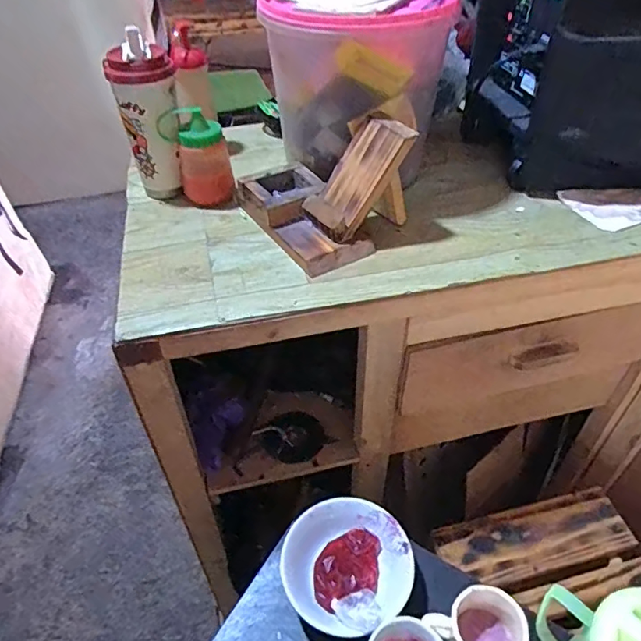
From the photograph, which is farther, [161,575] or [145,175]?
[161,575]

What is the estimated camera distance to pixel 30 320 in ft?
7.287

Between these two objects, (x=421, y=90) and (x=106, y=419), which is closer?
(x=421, y=90)

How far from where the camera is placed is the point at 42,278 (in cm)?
209.8

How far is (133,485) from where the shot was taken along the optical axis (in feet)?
5.182

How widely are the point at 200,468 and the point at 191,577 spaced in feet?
2.562

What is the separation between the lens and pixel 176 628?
1288mm

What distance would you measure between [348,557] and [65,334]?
1.779 meters

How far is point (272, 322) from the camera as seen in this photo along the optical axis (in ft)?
1.868

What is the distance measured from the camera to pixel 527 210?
71.5 centimetres

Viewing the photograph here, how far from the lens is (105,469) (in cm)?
162.4

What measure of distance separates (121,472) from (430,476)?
1.064 metres

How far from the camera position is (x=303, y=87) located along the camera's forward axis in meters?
0.676

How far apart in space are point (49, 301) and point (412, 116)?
6.881 feet

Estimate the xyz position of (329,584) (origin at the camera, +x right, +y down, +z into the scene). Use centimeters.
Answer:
(1.1, 31.3, 60.4)

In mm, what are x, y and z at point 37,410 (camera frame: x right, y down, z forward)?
(-988, 314, 1780)

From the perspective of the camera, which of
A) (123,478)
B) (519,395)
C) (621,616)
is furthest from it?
(123,478)

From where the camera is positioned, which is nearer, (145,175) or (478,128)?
(145,175)

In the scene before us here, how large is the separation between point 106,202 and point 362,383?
2435 millimetres

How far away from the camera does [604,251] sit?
0.643 metres

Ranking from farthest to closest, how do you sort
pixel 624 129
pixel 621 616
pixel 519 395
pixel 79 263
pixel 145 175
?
pixel 79 263 → pixel 519 395 → pixel 145 175 → pixel 624 129 → pixel 621 616

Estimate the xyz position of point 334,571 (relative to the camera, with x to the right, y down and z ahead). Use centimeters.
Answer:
(1.7, 30.2, 61.4)

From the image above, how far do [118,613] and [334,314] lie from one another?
45.69 inches
